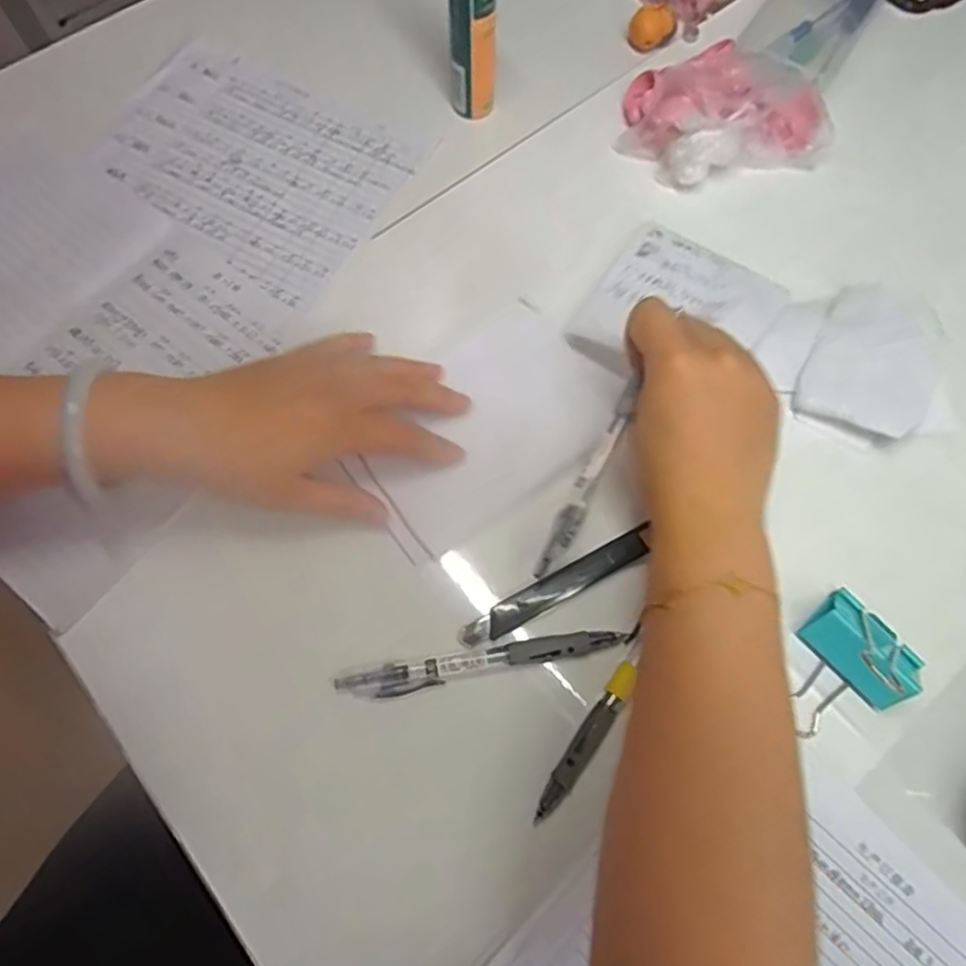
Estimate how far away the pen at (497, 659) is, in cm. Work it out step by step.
Edge pixels: (336, 691), (620, 632)
True size across the view ≈ 14.1 cm
Size in pixels = sqrt((620 - 336)^2 + (691 - 632)^2) = 290 px
Focal length ≈ 680 px
Distance from the camera = focal length * true size / size in pixels = 680 * 14.1 / 290 = 33.1 cm
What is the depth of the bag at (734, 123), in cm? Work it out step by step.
Edge pixels: (615, 146), (825, 105)
True size across the view ≈ 13.8 cm
Size in pixels = sqrt((825 - 615)^2 + (146 - 105)^2) = 214 px
Distance from the camera = focal length * true size / size in pixels = 680 * 13.8 / 214 = 43.9 cm
